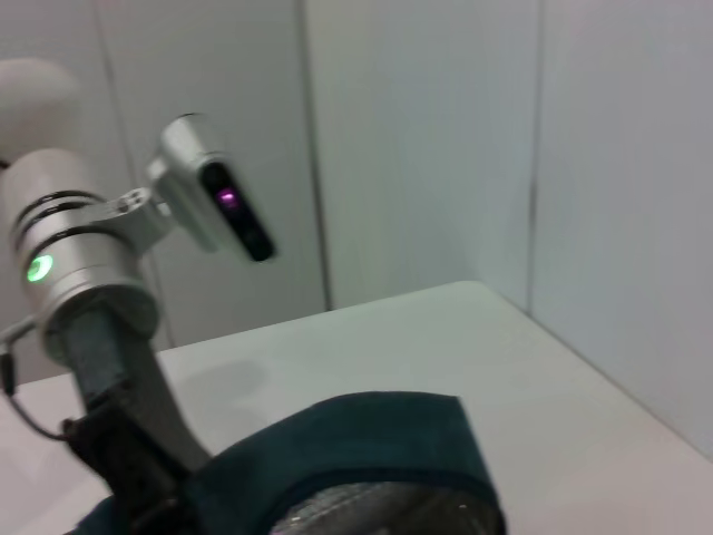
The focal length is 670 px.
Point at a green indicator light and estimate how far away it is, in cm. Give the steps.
Location: (40, 266)
Edges: (27, 279), (50, 256)
Apparent size = √((50 - 27)² + (279 - 256)²) = 33 px
Actual size ≈ 1.7 cm
Depth = focal length · actual size / apparent size = 670 · 1.7 / 33 = 34.5 cm
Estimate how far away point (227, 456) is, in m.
0.297
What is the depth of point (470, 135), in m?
0.747
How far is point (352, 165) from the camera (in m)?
1.177
